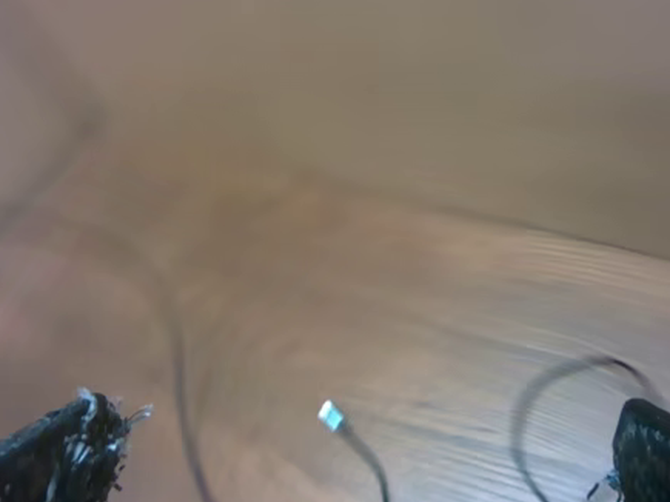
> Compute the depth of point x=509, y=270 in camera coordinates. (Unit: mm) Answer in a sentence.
By my estimate, point x=509, y=270 is 604 mm from the camera.
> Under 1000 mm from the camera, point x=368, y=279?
Yes.
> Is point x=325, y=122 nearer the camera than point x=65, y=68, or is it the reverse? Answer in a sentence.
Of point x=325, y=122 and point x=65, y=68, nearest the camera position is point x=325, y=122.
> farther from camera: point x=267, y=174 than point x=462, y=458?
Yes.
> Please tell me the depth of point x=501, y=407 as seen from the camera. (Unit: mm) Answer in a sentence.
Point x=501, y=407 lies at roughly 521 mm from the camera.
